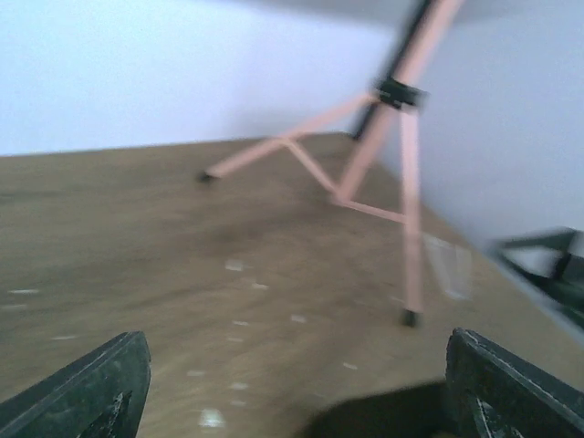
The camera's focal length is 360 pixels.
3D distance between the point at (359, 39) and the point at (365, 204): 35.1 cm
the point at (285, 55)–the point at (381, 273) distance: 43.2 cm
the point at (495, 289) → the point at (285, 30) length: 60.4 cm
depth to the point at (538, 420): 6.0 cm
